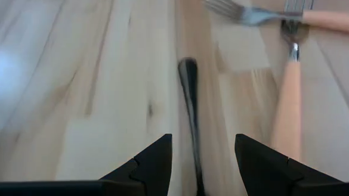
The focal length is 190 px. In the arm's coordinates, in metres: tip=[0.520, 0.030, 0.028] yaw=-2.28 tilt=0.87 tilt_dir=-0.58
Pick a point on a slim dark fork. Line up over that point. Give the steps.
Slim dark fork: pixel (191, 107)
Spot straight below the gripper: (207, 155)
Error right in the image ≈ -0.009 m
Error up in the image ≈ 0.037 m
Image right, in the arm's axes = (cos(yaw), sin(yaw)) = (cos(-2.28), sin(-2.28)) = (-0.651, -0.759)
Image up, in the arm's axes = (-sin(yaw), cos(yaw)) = (0.759, -0.651)
Move = error right × image right + error up × image up = -0.009 × (-0.651, -0.759) + 0.037 × (0.759, -0.651) = (0.034, -0.017) m
New position = tip + move = (0.520, 0.030) + (0.034, -0.017) = (0.554, 0.013) m
Distance to move = √(0.034² + (-0.017)²) = 0.038 m
Already lined up (within 0.02 m)? 0.038 ≥ 0.02, so no
